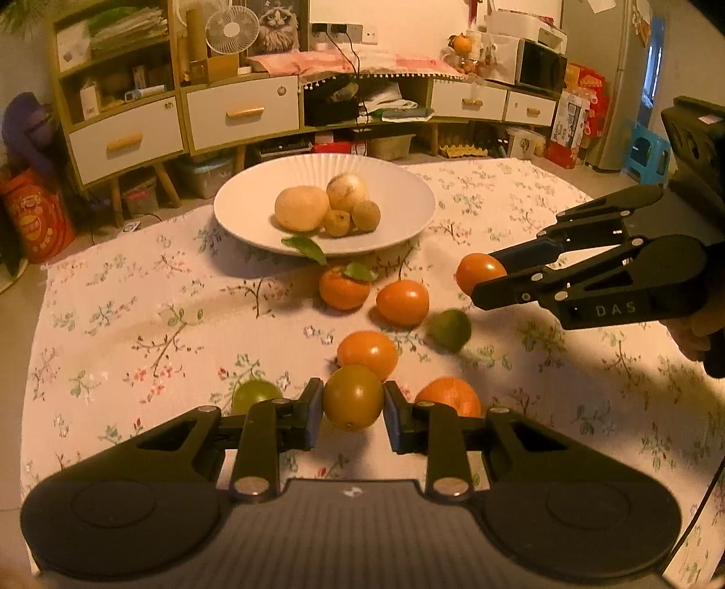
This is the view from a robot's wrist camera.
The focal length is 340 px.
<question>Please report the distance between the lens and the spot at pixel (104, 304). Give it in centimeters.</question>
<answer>24.2 centimeters</answer>
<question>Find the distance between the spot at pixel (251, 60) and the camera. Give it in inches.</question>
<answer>34.8 inches</answer>
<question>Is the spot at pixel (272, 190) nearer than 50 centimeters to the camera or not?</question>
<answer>yes</answer>
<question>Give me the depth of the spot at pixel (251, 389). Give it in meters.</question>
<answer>0.175 meters</answer>
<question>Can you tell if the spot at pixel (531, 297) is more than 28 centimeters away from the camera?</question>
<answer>no</answer>
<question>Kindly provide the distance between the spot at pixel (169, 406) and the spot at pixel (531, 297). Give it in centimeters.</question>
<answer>22.5 centimeters</answer>
